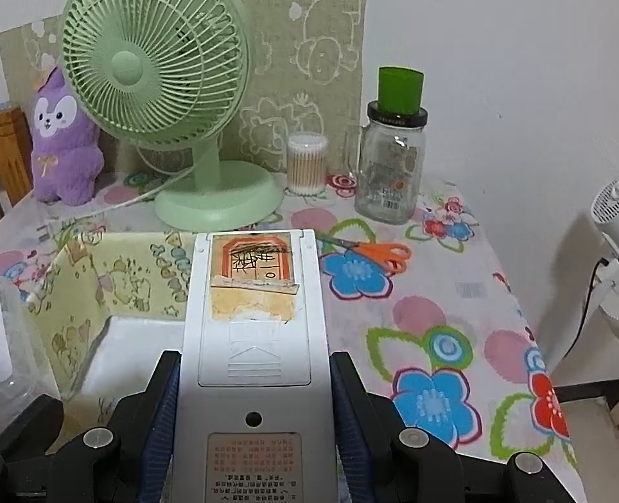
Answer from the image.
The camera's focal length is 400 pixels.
- What's the distance to the floral tablecloth seen at (439, 324) from the camera position?
- 35.7 cm
- depth of the surface at (7, 108) relative to the bin seen at (131, 285), how much more
- 21.0 cm
- i need the depth for the white remote control seen at (253, 401)
- 10.0 cm
- Depth comparison between the surface at (153, 67) and the surface at (523, 88): which is farther?
- the surface at (523, 88)
- closer to camera: the surface at (417, 308) or the surface at (250, 4)?
- the surface at (417, 308)
- What's the distance from my viewpoint to the surface at (438, 151)?
- 59.1 cm
- How far is the surface at (286, 275) from where the picture was taken?
- 12.8 cm
- Please compute the straight-line distance between the floral tablecloth seen at (439, 324) and the white remote control seen at (253, 401).
- 29.3 cm
